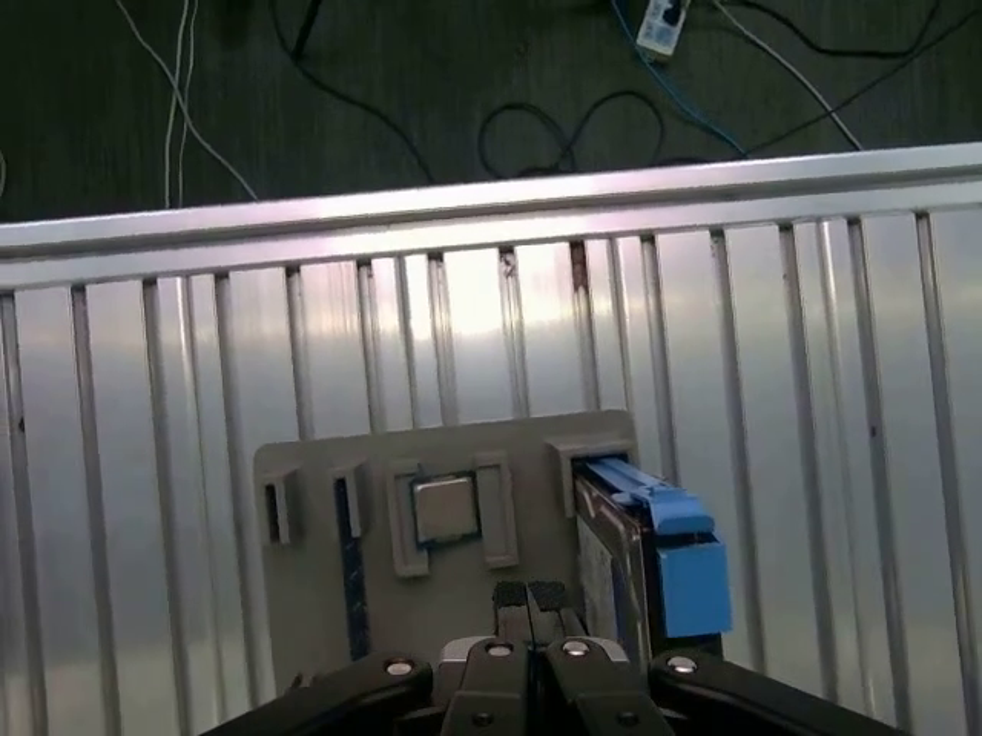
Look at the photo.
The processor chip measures three centimetres across.
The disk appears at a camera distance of eighteen centimetres.
